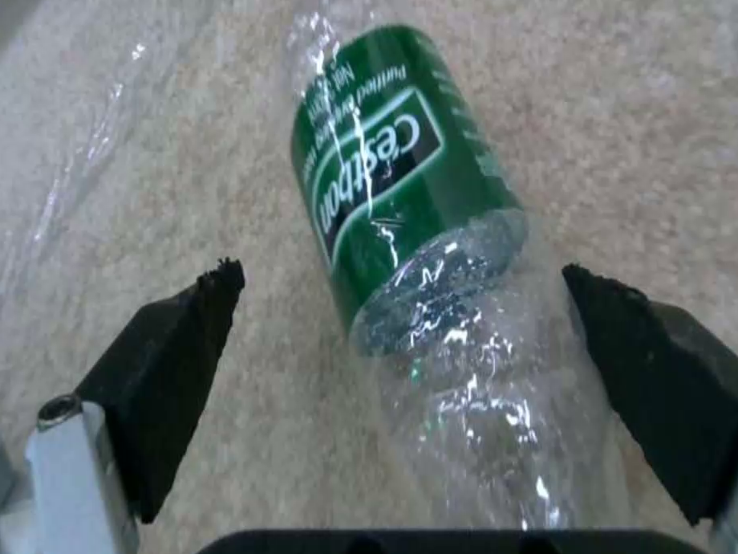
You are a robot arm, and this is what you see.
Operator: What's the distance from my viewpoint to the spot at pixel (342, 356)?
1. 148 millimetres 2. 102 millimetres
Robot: 1. 148 millimetres
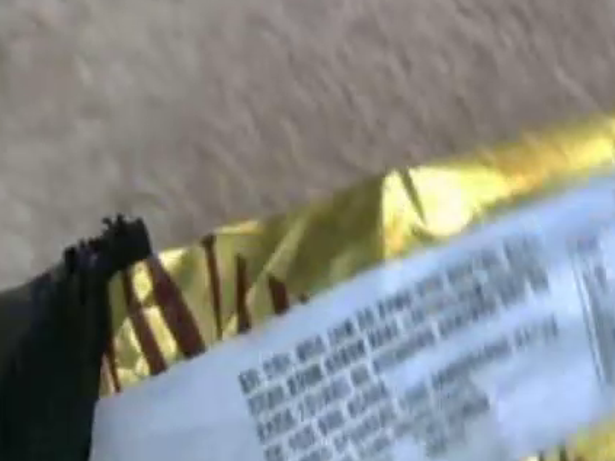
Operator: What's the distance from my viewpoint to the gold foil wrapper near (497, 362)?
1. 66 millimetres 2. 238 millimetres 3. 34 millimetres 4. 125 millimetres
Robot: 4. 125 millimetres
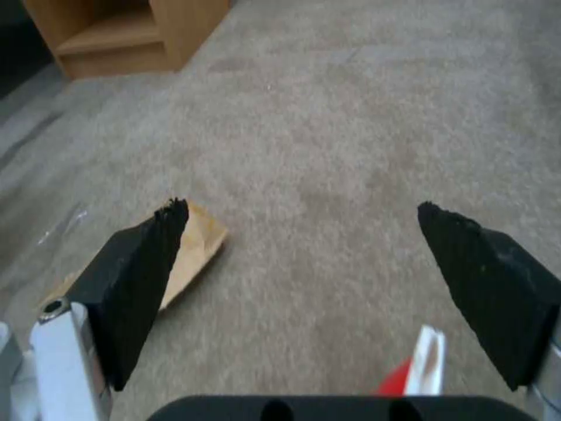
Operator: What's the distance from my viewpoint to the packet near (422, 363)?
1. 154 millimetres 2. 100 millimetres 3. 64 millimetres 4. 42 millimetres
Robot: 1. 154 millimetres
